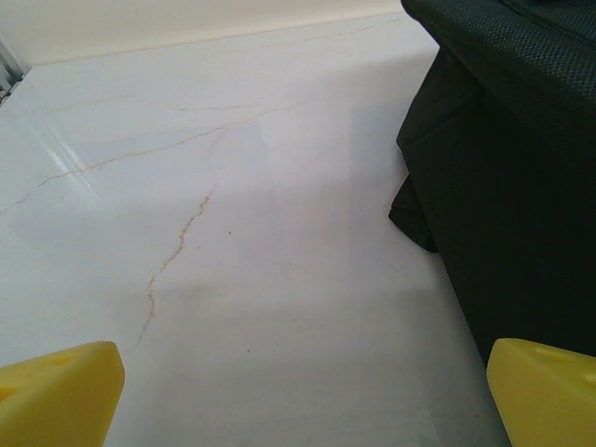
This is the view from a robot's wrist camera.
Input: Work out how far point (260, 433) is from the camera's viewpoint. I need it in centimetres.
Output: 14.2 cm
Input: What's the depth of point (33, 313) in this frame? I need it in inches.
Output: 7.5 in
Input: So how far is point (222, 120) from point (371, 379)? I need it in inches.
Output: 8.5 in
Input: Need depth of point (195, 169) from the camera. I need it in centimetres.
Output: 24.9 cm
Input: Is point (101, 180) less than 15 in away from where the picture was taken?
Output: yes
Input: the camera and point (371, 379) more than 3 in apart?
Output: yes
